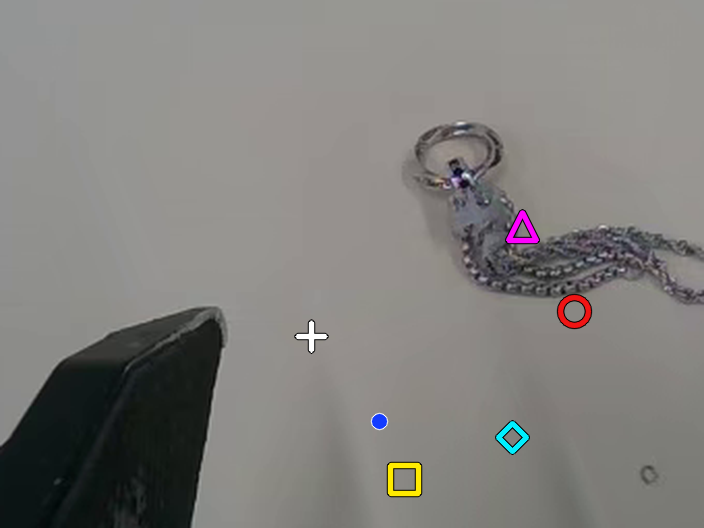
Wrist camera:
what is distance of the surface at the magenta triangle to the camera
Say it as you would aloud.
Seventeen centimetres
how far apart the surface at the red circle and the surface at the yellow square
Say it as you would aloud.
Five centimetres
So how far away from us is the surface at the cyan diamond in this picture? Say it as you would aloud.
Fifteen centimetres
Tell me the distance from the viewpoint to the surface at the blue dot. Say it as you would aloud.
Fifteen centimetres
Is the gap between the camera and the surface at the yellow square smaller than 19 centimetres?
Yes
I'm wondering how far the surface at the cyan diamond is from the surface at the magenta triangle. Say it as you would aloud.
Five centimetres
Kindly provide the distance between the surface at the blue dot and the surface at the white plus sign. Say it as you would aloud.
Two centimetres
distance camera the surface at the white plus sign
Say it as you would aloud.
Sixteen centimetres
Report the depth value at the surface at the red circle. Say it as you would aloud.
Sixteen centimetres
